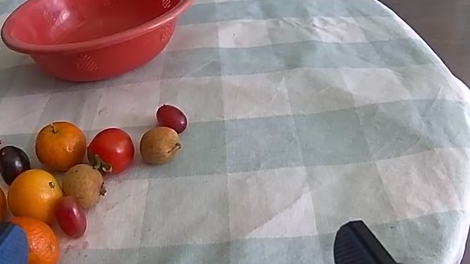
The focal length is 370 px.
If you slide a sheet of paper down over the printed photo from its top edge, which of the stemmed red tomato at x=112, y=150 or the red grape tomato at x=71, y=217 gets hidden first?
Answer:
the stemmed red tomato
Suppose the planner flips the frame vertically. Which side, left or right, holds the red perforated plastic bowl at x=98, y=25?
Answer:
left
